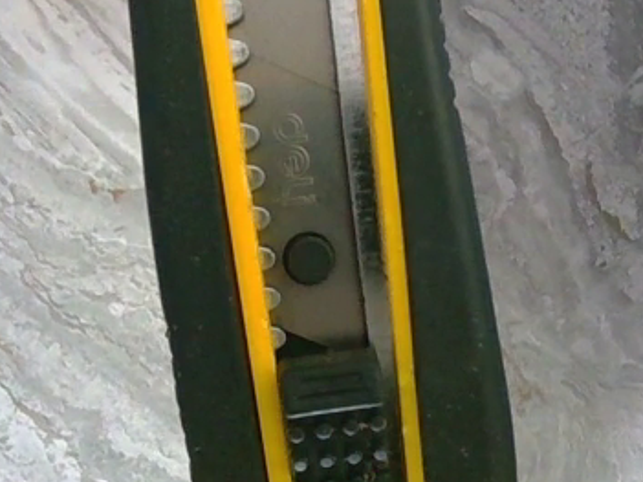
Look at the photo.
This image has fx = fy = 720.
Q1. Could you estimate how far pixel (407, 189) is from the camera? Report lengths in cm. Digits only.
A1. 7.2

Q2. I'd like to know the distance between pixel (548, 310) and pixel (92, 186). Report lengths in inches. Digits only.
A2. 7.2

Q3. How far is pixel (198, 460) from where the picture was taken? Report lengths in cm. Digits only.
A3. 7.2

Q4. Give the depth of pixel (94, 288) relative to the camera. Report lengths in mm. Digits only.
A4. 240

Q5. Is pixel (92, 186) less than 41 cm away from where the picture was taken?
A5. Yes

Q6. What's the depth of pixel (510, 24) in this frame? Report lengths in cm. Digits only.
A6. 27.7

